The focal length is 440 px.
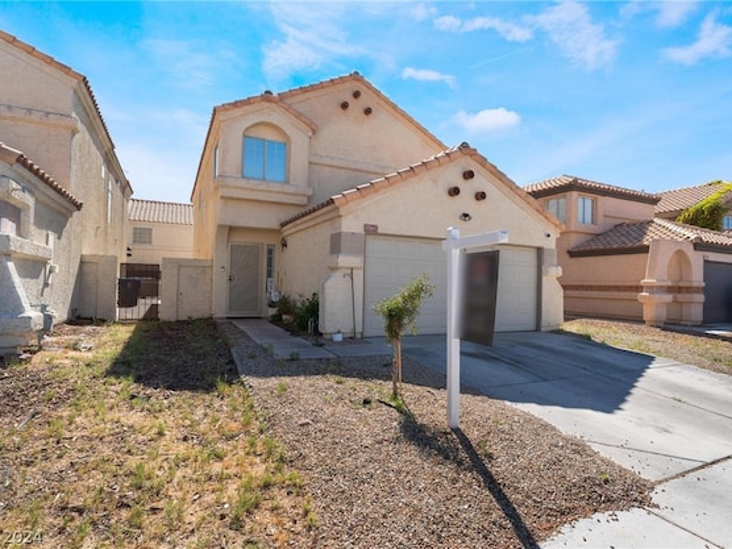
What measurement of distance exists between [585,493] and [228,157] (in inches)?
496

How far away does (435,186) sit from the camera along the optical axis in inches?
439

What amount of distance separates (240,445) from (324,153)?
12219 mm

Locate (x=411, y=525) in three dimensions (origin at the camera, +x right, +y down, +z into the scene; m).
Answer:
(0.33, 1.82, 3.16)

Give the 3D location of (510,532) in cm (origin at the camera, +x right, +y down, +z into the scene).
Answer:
(106, 190, 317)

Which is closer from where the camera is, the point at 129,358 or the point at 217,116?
the point at 129,358

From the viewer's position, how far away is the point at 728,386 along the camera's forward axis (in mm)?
7471

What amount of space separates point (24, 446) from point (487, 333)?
4.67 metres

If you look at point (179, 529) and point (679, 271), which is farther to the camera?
point (679, 271)

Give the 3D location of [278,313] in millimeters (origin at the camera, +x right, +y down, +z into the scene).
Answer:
(-2772, 1250, 13988)

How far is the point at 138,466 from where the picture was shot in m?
3.97

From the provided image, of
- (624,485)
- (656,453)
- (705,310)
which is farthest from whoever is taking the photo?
(705,310)

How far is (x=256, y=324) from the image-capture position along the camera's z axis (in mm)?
13227

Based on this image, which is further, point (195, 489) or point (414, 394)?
point (414, 394)

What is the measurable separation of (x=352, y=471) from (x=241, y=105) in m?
12.2

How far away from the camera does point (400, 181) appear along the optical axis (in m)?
10.7

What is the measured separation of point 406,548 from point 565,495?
5.22 feet

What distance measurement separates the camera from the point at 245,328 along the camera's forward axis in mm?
12188

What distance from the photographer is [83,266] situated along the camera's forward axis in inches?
549

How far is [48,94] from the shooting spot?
12.5 meters

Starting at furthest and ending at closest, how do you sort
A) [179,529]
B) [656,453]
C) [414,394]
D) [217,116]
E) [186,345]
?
[217,116] → [186,345] → [414,394] → [656,453] → [179,529]

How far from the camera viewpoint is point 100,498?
3.51 m

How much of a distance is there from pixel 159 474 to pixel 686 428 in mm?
6156
